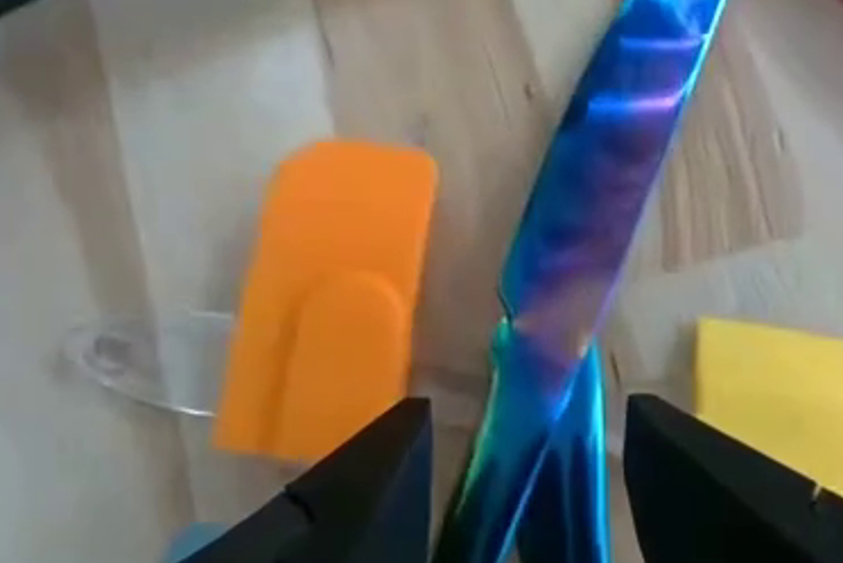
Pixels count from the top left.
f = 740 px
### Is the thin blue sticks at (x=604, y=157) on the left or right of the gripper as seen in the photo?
The answer is right.

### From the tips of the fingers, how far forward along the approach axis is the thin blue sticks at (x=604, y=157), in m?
0.035 m ahead.

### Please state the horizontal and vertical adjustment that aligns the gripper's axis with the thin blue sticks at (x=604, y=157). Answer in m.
The gripper should go 0.011 m right and 0.036 m up.

